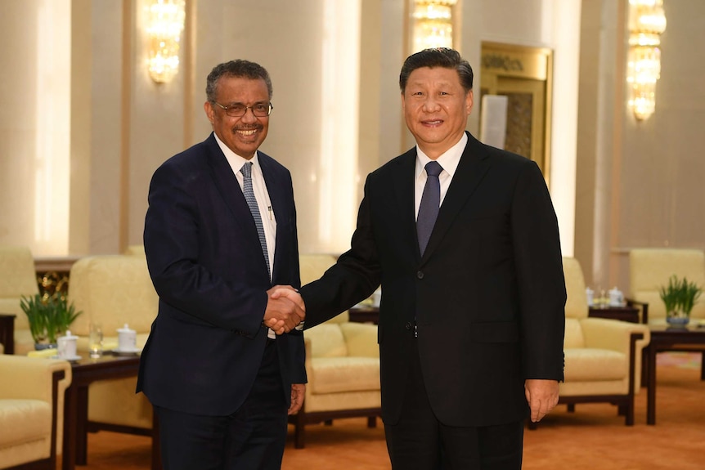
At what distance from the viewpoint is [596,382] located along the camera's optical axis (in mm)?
6855

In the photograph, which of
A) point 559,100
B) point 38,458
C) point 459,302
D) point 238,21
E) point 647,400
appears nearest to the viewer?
point 459,302

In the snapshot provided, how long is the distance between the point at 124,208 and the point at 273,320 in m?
5.41

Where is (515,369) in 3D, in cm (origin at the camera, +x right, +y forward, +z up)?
(43, 279, -35)

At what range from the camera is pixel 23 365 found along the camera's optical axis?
473 centimetres

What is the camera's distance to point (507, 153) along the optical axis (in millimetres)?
2895

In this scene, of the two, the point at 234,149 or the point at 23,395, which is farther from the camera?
the point at 23,395

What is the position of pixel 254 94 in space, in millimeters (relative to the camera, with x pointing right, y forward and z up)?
(-272, 2963, 392)

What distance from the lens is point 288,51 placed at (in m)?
9.26

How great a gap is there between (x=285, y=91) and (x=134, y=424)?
4.37 meters

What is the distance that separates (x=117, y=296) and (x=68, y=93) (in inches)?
101

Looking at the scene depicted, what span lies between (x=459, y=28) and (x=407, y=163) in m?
7.26

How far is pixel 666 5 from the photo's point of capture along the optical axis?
37.7 feet

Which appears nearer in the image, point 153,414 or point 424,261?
point 424,261

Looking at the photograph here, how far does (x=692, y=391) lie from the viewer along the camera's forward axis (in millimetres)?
8508

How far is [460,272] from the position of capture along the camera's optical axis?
2750mm

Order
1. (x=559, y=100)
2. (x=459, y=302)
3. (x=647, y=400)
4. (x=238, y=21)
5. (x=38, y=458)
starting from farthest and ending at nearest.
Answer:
(x=559, y=100)
(x=238, y=21)
(x=647, y=400)
(x=38, y=458)
(x=459, y=302)

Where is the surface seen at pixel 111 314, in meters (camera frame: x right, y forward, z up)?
(-1.35, 5.95, -0.44)

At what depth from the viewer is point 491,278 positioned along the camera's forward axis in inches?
108

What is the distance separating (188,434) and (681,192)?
9.73 metres

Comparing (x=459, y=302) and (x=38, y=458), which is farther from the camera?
(x=38, y=458)

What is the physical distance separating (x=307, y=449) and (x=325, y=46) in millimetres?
4609

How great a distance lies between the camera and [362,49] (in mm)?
9562
